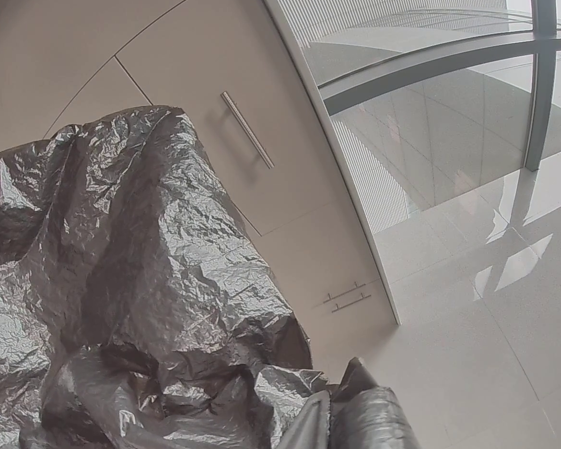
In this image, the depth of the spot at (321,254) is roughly 644 mm.
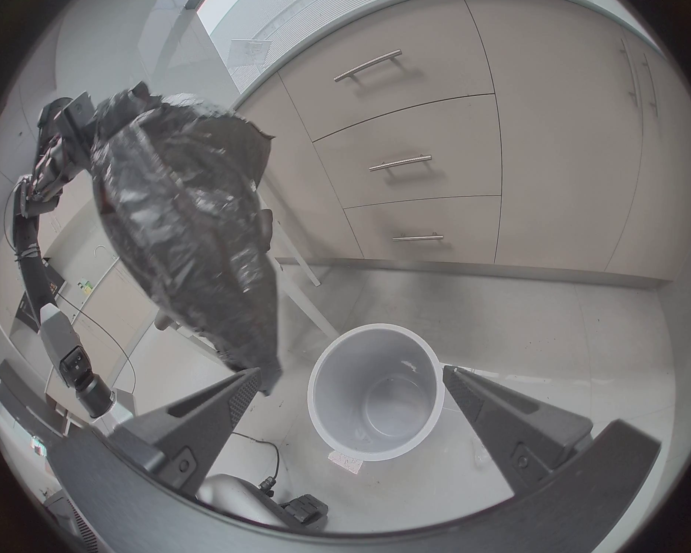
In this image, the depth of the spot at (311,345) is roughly 689 mm.
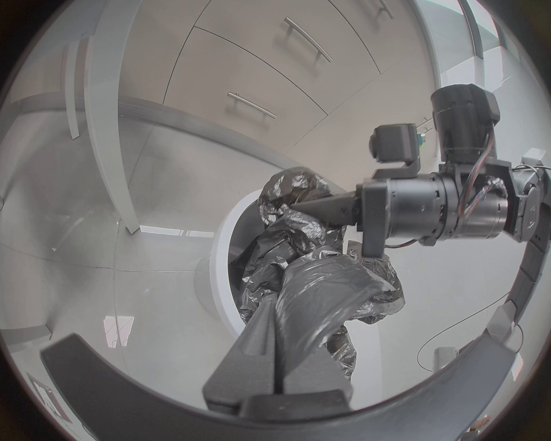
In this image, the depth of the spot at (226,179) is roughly 480 mm.
